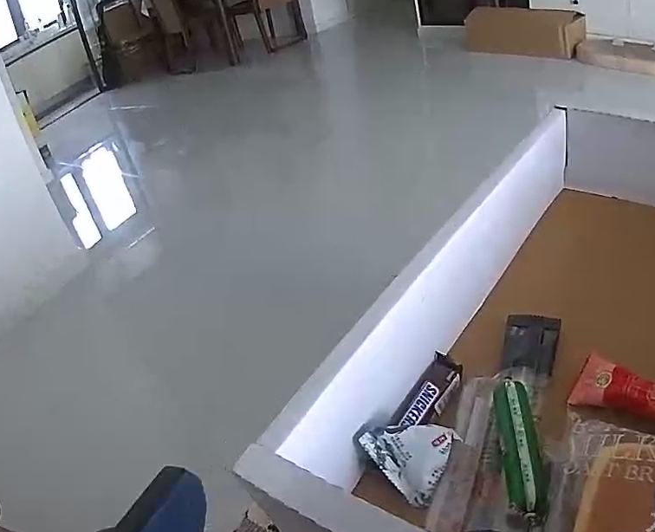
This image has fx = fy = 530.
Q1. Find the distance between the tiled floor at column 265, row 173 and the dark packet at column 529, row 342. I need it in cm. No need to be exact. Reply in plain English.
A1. Going straight from the tiled floor at column 265, row 173 to the dark packet at column 529, row 342 covers 183 cm.

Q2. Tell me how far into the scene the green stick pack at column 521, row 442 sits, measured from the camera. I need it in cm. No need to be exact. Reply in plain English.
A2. From the look of it, the green stick pack at column 521, row 442 is 28 cm from the camera.

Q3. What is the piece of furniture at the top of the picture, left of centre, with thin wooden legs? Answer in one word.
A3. Chair

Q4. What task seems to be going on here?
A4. Sorting or picking packaged snacks

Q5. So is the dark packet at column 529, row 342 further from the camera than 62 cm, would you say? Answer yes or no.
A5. No.

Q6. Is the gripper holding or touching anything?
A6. No, the gripper does not appear to be holding or touching anything.

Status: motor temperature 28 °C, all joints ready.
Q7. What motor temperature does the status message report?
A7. The reported motor temperature is 28 °C.

